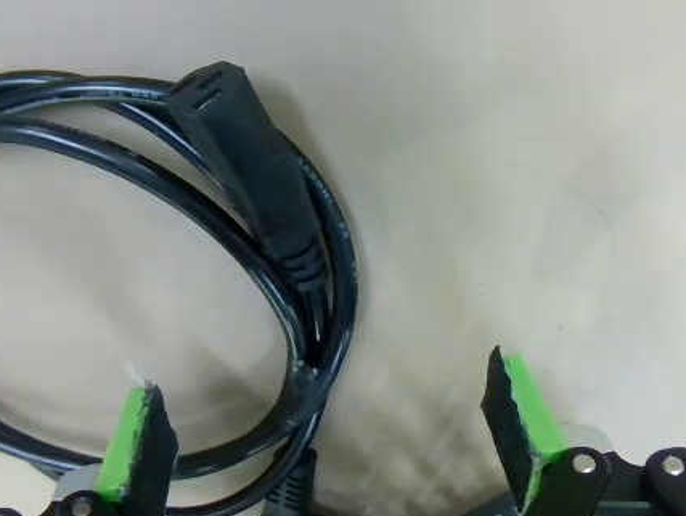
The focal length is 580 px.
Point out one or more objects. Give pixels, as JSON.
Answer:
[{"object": "cable", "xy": [259, 177]}]

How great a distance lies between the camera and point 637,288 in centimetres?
17.2

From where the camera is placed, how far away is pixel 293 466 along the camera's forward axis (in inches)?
7.01

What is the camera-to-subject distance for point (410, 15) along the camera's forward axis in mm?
136

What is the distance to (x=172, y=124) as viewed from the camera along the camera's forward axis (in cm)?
14.0

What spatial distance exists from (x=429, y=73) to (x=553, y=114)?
0.036 metres

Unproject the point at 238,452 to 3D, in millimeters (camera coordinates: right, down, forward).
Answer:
(-32, 60, 171)

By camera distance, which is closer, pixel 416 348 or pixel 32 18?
pixel 32 18

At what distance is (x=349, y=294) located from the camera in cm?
15.3

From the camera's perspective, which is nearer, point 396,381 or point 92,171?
point 92,171

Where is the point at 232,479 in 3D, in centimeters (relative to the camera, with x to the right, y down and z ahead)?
(-4.0, 8.0, 19.7)

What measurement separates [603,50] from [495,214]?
2.17 inches

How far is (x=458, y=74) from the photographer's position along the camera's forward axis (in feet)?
0.467

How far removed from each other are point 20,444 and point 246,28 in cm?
15.1

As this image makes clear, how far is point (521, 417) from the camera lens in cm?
11.5

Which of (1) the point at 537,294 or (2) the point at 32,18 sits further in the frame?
(1) the point at 537,294

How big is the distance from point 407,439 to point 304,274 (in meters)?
0.081

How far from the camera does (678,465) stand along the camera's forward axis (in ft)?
0.297
